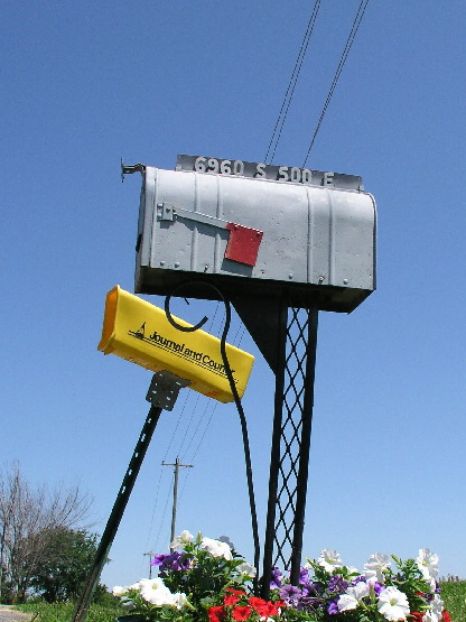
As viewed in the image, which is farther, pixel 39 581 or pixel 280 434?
pixel 39 581

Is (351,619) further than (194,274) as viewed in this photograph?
No

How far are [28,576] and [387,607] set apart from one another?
74.8 feet

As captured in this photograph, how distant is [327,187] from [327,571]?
2.15 m

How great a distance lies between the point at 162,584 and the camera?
380 centimetres

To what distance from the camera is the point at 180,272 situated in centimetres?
424

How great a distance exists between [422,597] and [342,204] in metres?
2.17

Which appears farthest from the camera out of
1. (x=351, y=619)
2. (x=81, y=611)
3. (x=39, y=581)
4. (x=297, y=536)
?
(x=39, y=581)

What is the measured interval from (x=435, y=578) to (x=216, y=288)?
6.33ft

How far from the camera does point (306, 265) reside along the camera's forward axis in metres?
4.32

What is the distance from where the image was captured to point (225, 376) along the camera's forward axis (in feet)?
17.4

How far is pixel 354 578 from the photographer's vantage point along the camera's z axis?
3.95 meters

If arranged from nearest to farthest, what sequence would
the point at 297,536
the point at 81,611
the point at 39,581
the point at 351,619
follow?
the point at 351,619 < the point at 297,536 < the point at 81,611 < the point at 39,581

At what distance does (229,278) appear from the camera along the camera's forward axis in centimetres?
431

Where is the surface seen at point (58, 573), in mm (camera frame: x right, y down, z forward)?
(-5154, 7748, 22772)

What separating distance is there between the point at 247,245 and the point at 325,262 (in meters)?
0.46

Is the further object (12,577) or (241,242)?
(12,577)

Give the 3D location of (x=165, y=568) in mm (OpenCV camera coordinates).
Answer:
(-358, 1357, 4032)

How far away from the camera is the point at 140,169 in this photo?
4.40m

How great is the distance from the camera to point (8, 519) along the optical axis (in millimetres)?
24949

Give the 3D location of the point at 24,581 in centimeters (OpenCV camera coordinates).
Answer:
(-649, 838, 2396)

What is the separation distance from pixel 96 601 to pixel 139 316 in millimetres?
11293

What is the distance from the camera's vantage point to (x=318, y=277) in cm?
432
